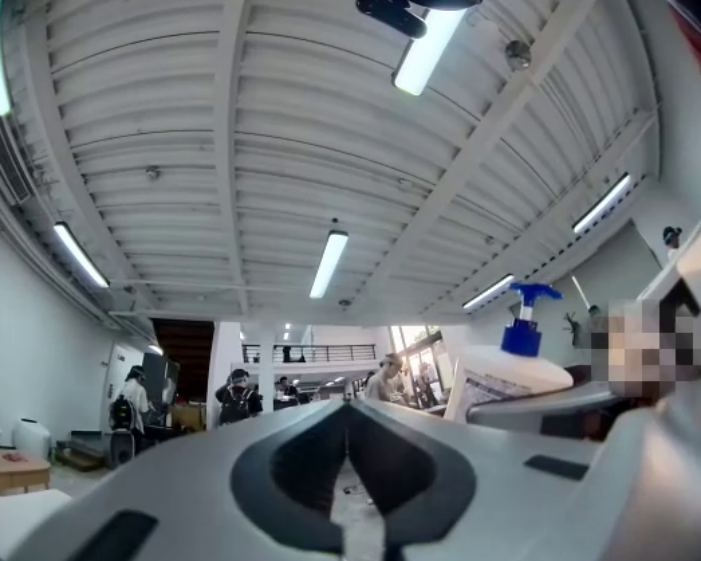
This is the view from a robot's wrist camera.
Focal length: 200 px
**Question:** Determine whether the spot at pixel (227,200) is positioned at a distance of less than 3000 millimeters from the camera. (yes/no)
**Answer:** Yes

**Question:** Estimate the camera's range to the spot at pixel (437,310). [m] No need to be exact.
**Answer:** Approximately 4.41 meters

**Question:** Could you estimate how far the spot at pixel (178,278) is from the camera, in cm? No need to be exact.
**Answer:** Approximately 243 centimeters

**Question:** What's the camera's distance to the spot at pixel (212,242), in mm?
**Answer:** Approximately 2071 millimeters

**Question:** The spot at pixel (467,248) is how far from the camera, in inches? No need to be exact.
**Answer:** Approximately 109 inches

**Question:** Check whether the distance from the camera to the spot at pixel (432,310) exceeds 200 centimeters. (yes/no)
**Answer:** Yes

